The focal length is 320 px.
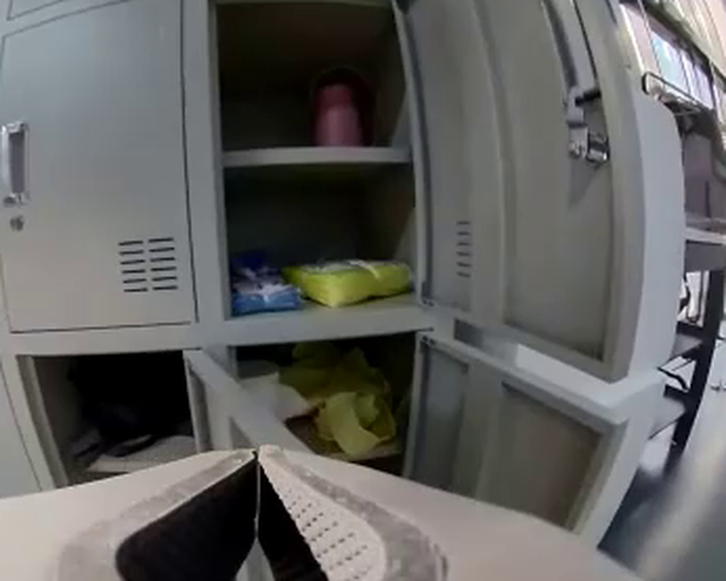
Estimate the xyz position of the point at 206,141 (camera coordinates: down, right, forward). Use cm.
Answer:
(-16.6, -16.1, 29.7)

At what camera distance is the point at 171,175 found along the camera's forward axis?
11.38 inches

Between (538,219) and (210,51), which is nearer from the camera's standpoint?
(538,219)

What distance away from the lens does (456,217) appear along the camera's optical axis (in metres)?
0.348

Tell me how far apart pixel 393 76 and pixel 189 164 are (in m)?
0.368

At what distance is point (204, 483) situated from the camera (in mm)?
74

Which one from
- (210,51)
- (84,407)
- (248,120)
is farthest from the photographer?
(248,120)

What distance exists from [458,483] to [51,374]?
57.6 cm

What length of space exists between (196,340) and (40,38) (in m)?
0.448

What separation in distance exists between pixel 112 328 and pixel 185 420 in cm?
27.8

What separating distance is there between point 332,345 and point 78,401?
50.9 centimetres

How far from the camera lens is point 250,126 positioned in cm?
61.8

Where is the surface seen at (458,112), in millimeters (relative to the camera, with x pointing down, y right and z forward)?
(-179, 105, 313)

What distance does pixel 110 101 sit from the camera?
25.0 centimetres

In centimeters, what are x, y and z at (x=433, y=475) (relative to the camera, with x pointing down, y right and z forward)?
(24.5, 10.5, 41.0)

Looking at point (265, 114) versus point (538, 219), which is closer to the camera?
point (538, 219)

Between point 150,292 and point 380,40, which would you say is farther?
point 380,40

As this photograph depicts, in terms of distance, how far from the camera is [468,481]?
1.101 feet

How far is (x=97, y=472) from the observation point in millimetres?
343

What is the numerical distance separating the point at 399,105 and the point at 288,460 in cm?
52.9

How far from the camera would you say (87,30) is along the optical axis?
221 mm

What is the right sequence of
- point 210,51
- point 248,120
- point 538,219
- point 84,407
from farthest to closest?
point 248,120 > point 84,407 > point 210,51 > point 538,219

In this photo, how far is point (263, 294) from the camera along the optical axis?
1.234 feet
